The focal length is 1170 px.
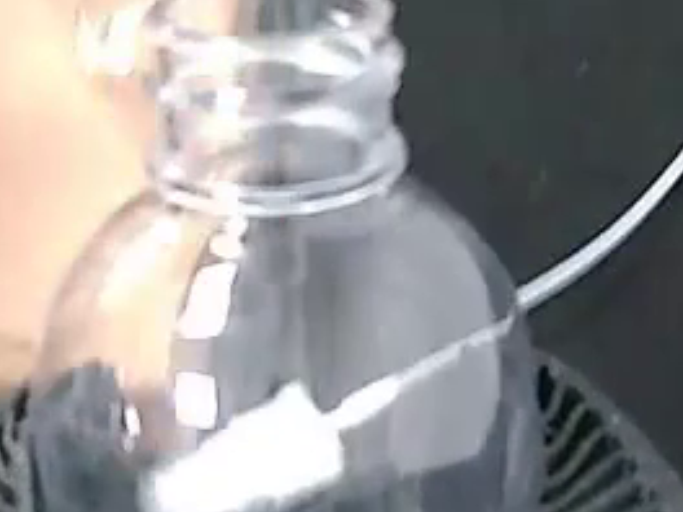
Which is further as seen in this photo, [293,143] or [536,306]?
[536,306]

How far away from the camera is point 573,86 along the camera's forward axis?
28.2 cm

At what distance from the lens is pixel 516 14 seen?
292 mm

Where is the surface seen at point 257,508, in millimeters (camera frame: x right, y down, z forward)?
(-8, 25, 116)

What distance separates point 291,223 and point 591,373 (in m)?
0.146

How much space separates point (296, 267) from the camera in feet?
0.390

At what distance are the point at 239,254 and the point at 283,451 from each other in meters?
0.020

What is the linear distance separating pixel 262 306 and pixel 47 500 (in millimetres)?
32

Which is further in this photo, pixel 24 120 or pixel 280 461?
pixel 24 120

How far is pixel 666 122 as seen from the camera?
27.7cm

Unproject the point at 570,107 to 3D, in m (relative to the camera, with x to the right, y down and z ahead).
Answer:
(0.054, -0.035, 0.280)

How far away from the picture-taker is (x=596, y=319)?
25.6cm

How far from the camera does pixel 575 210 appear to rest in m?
0.268

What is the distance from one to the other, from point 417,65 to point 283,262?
0.177 metres

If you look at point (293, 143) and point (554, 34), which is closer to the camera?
point (293, 143)

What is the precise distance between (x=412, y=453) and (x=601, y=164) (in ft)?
0.547

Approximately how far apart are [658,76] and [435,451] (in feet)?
0.607

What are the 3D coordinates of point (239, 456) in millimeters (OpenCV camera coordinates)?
(-10, 20, 116)

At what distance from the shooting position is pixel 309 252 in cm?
11.9

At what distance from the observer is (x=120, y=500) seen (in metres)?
0.120

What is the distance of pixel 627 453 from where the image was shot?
0.131 m
